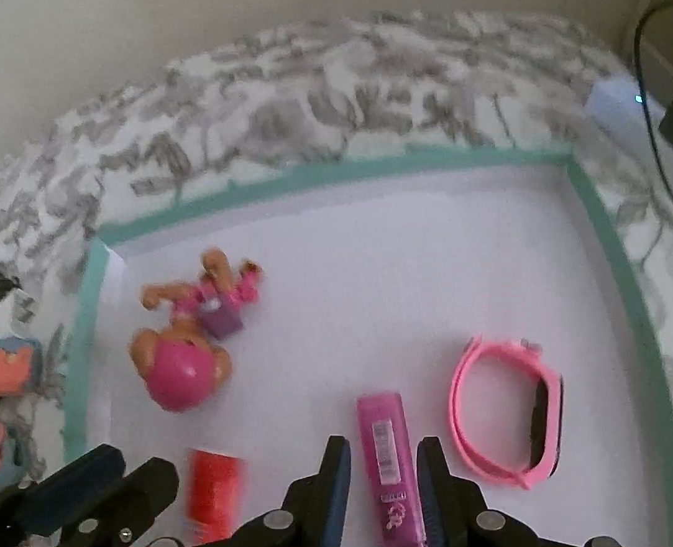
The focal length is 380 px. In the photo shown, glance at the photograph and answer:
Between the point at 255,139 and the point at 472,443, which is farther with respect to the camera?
the point at 255,139

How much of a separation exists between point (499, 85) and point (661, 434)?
26.6 cm

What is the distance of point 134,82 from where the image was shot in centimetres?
38.6

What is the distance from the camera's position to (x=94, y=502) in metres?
0.086

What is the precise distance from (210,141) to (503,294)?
0.231 meters

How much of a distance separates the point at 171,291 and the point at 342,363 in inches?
3.59

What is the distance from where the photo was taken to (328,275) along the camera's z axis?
0.646ft

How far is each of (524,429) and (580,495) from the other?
0.140ft

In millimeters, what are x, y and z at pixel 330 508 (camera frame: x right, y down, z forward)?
(-3, 53, 76)

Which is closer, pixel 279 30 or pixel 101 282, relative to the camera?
pixel 101 282

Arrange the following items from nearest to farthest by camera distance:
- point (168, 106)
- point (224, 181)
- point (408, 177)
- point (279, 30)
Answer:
1. point (408, 177)
2. point (224, 181)
3. point (168, 106)
4. point (279, 30)

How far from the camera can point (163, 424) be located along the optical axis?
0.175 m

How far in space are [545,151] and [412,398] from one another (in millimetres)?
152

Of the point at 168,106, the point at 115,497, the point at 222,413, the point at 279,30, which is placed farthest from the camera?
the point at 279,30

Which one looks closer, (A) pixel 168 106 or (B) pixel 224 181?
(B) pixel 224 181

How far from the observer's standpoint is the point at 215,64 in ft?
1.143

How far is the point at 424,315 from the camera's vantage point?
0.581ft

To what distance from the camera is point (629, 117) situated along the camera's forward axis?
20.2cm

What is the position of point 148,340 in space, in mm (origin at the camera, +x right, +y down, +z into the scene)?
(-84, 26, 153)

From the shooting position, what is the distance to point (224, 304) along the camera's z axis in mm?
171

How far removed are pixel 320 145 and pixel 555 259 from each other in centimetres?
16.4

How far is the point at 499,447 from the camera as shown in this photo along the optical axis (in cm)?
14.0

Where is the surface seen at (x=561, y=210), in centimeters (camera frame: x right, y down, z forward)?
(12.7, -4.2, 19.3)
